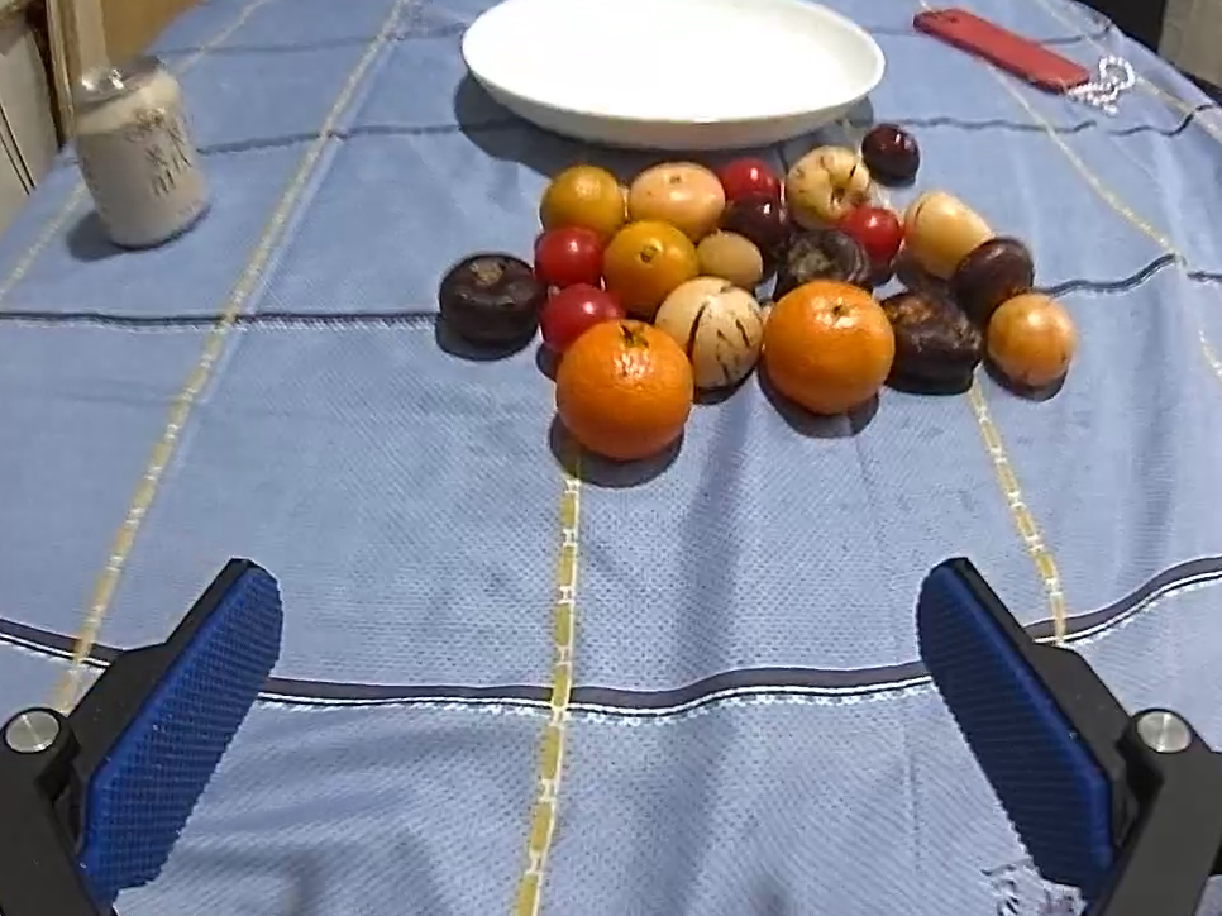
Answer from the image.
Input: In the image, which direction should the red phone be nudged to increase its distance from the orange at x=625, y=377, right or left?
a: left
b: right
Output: b
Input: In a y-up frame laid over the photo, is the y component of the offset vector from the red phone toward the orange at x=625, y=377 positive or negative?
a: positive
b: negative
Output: b
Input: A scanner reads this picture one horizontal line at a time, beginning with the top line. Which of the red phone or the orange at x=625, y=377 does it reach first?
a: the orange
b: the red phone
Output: b
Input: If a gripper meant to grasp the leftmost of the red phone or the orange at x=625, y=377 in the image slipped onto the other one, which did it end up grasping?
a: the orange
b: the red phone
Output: b
